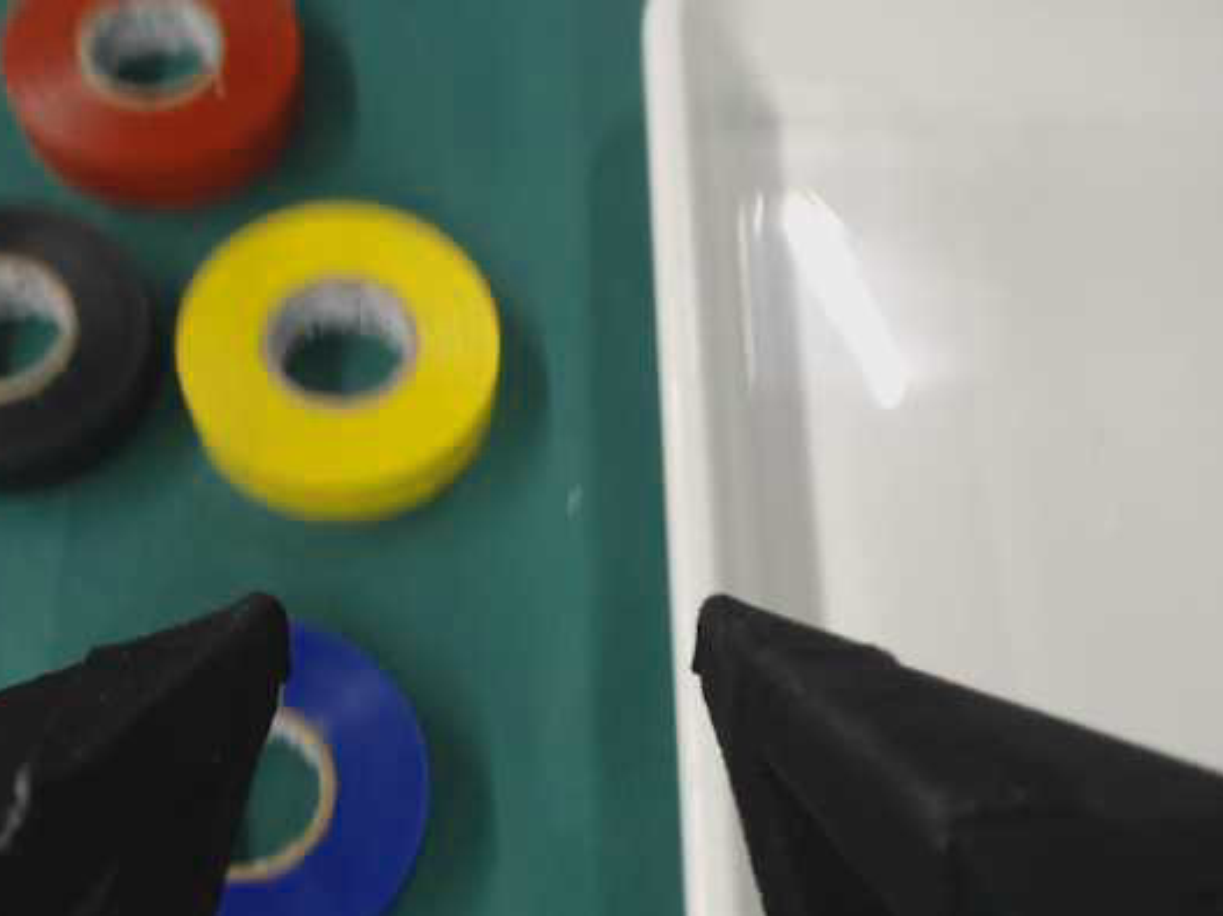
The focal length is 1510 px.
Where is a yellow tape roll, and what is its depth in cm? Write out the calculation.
Position in the image: (329, 266)
Edges: (177, 361), (498, 361)
Span in the image = 498 - 177 = 321 px
Real span ≈ 7.3 cm
Depth = focal length · real span / span in the image = 1510 · 7.3 / 321 = 34.3 cm
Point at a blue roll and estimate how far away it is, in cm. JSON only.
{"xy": [291, 907], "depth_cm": 29.7}
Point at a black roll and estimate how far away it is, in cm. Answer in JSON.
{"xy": [33, 431], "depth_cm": 33.4}
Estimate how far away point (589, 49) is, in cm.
40.4
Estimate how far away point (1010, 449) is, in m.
0.36
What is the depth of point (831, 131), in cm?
39.3
